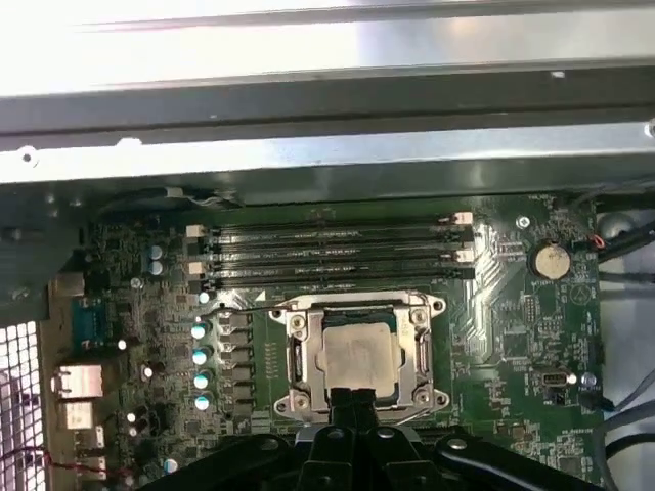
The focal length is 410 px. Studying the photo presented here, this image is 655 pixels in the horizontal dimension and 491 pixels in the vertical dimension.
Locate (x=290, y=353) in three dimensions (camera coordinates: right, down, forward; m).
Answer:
(-0.020, 0.059, 0.232)

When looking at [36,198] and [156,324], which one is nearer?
[36,198]

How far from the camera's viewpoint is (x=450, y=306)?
237mm

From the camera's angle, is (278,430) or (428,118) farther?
(278,430)

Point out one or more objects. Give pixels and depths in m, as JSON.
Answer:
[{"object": "cpu cover", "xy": [353, 303], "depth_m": 0.235}, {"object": "case wall", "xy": [328, 114], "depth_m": 0.088}]

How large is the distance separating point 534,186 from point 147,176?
19.6 cm

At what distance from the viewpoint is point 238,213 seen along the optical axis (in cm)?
23.3

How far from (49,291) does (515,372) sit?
0.860 feet

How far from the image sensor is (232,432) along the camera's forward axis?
0.780 ft

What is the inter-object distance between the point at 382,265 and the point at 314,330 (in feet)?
0.177

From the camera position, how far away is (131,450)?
0.233m

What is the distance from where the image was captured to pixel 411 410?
234mm

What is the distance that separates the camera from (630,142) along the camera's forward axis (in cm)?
8.9

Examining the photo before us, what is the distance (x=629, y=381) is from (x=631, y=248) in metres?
0.083

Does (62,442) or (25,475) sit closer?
(25,475)

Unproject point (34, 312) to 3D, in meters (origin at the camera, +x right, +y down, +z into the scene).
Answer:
(-0.145, 0.031, 0.200)

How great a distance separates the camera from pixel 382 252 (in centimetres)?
23.5

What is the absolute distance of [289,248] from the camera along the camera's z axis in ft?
0.774
